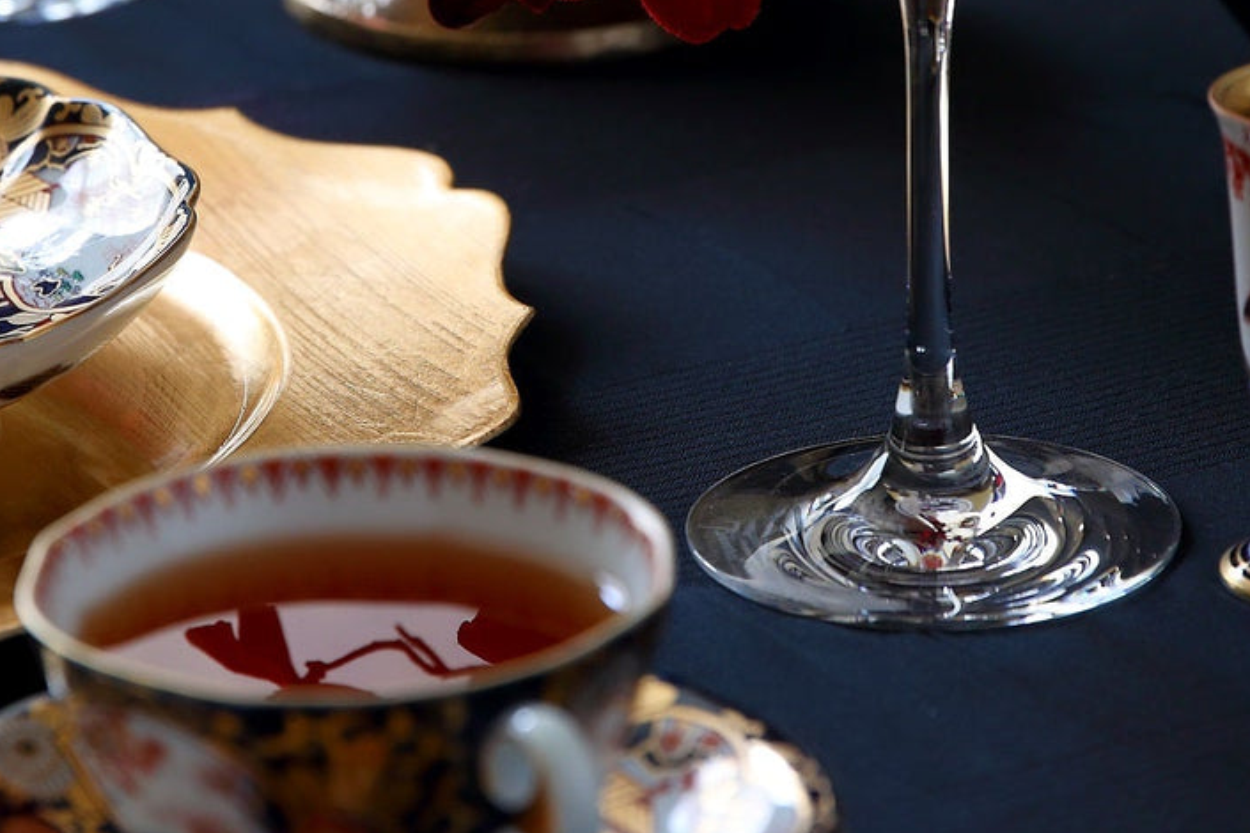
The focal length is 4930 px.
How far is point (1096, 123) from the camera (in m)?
1.048
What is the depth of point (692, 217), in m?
1.004
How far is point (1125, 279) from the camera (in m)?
0.961
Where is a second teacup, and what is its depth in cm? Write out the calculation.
Location: (360, 700)
Edge pixels: (18, 596), (598, 775)
Apparent span = sqrt((598 - 18)^2 + (775 - 596)^2) = 607 px
True span: about 8.5 cm
Depth = focal length * true span / apparent span = 4930 * 8.5 / 607 = 69.0 cm
